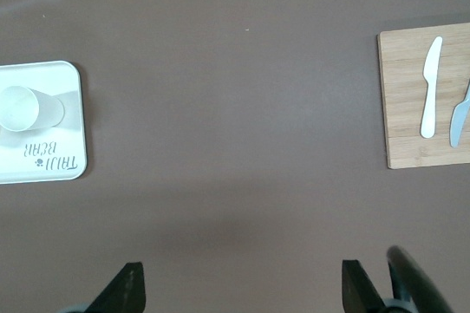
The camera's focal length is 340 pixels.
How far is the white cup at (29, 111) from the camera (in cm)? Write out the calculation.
Physical size ≈ 6.8 cm
Edges: (29, 88), (29, 129)
Apparent size = 129 - 88 = 41 px
Distance = focal length * physical size / apparent size = 340 * 6.8 / 41 = 56.4 cm
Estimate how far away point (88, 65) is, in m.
0.621
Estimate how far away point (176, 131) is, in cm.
61.8
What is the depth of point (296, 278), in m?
0.616
